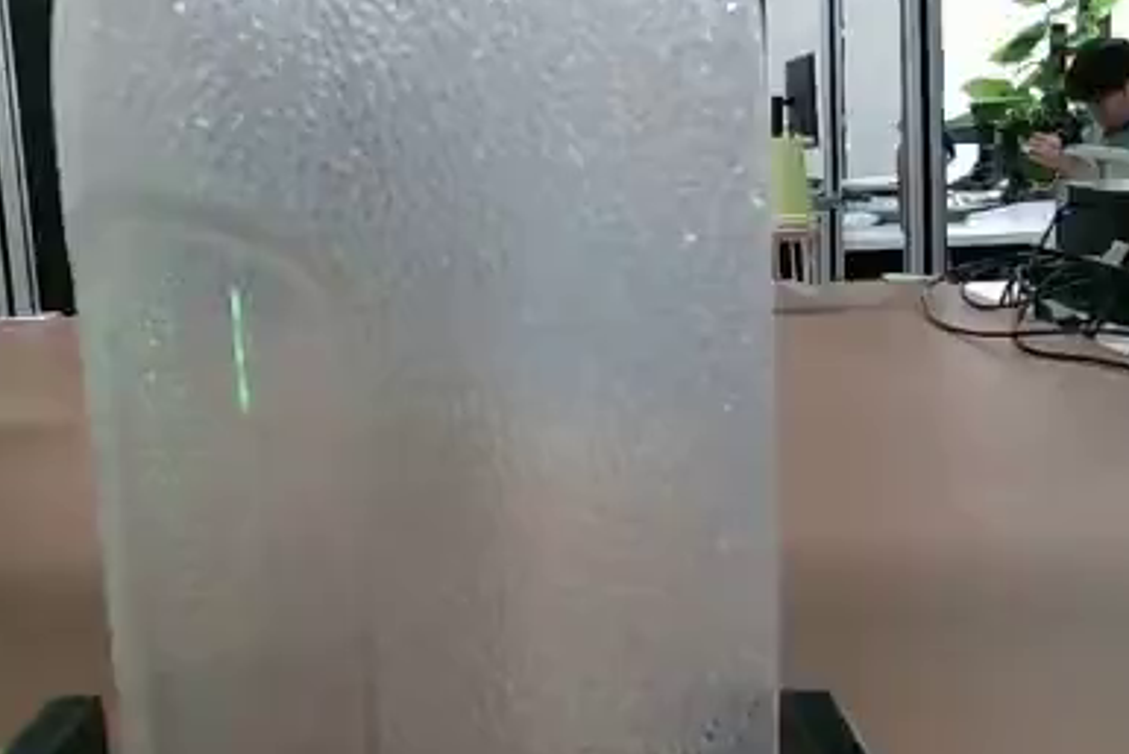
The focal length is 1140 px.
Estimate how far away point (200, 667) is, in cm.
13.1
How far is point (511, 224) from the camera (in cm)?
12.0
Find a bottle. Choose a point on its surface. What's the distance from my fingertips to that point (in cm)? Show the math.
Where the fingertips would meet: at (454, 699), depth ≈ 15.6 cm
Bottle: at (412, 92), depth ≈ 11.3 cm
Ahead = object depth - fingertip depth = 11.3 - 15.6 = -4.3 cm
Right of the fingertips ≈ -0.2 cm
Down from the fingertips ≈ -7.5 cm
Distance = √(ahead² + right² + down²) = √((-4.3)² + (-0.2)² + (-7.5)²) = 8.6 cm
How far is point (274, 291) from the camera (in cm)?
12.0
